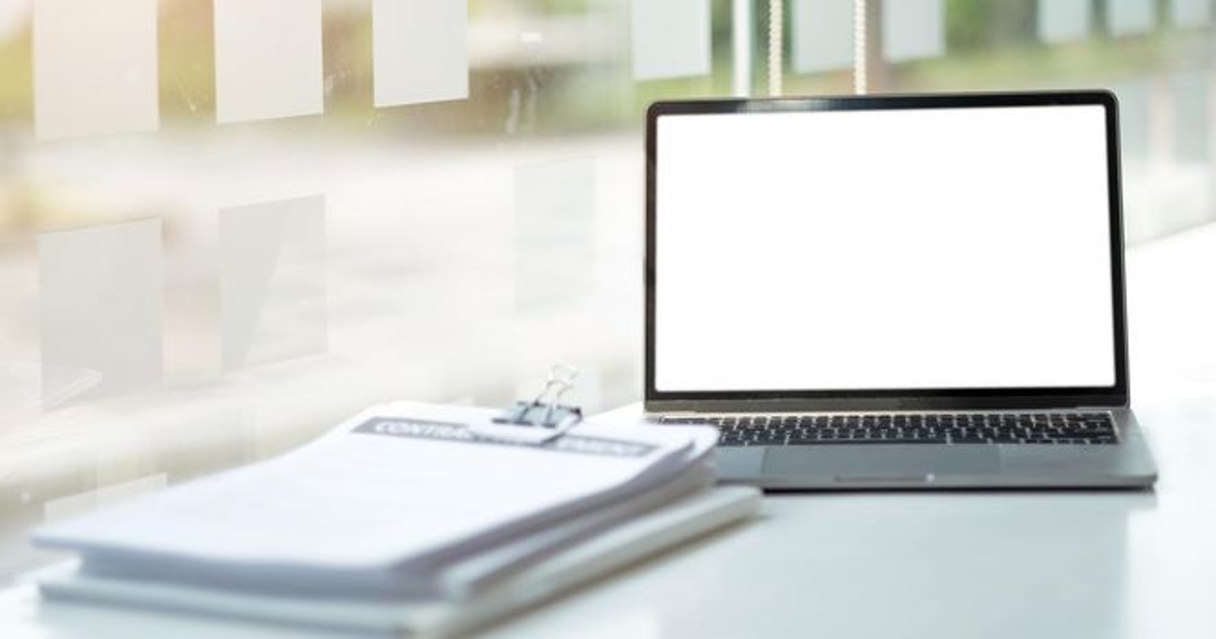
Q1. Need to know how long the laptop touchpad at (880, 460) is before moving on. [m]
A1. 0.13 m

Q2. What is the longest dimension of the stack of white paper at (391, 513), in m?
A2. 0.35 m

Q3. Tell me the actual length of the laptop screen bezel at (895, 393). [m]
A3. 0.29 m

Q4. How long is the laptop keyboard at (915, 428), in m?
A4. 0.27 m

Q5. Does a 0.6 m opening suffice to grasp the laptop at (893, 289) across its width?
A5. yes

